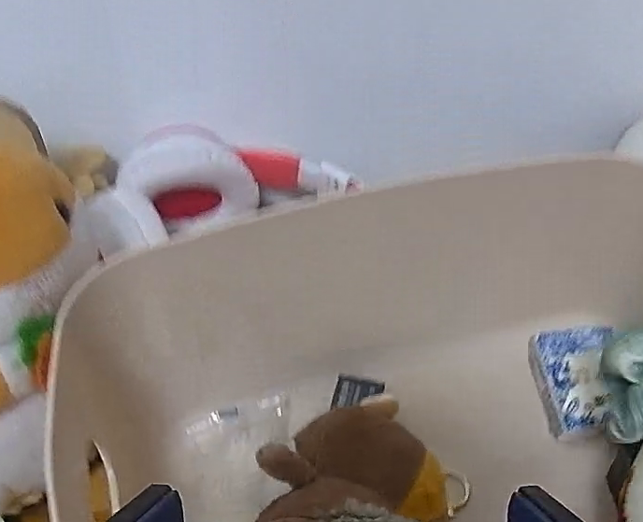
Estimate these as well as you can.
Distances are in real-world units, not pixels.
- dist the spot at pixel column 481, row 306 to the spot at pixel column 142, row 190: 22 centimetres
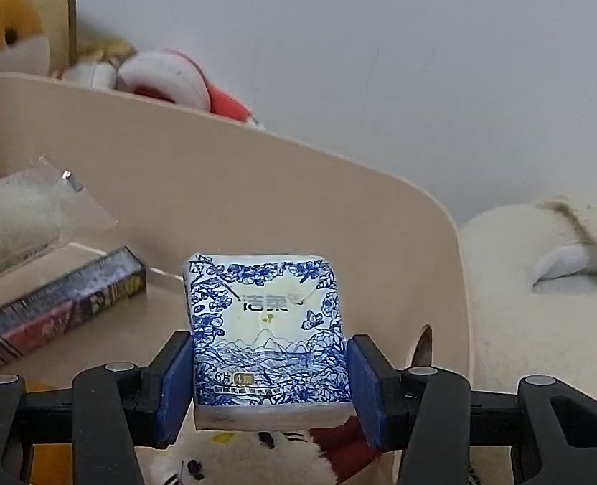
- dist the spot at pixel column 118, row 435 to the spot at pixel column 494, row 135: 37 centimetres
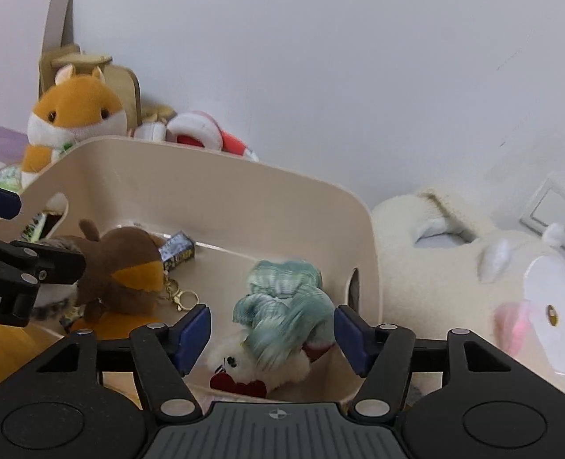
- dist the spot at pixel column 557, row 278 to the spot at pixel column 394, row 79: 28 centimetres
